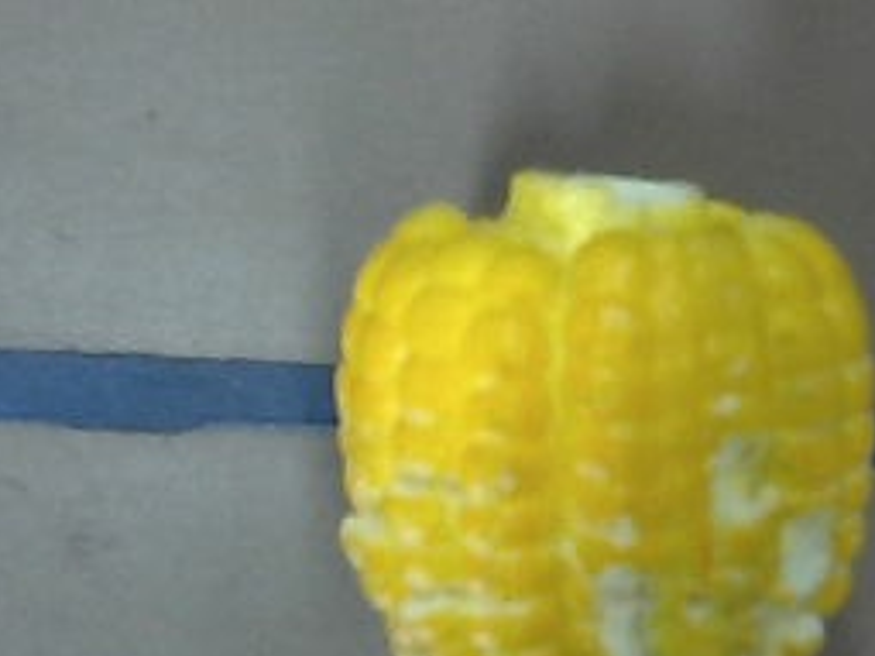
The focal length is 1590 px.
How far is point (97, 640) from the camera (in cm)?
20.9
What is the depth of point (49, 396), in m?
0.20
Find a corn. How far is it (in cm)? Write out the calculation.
Pixel: (609, 431)
Edges: (368, 592), (845, 592)
Size in the image = 845 - 368 = 477 px
Real size ≈ 4.2 cm
Distance from the camera = focal length × real size / size in the image = 1590 × 4.2 / 477 = 14.0 cm
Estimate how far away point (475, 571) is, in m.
0.13
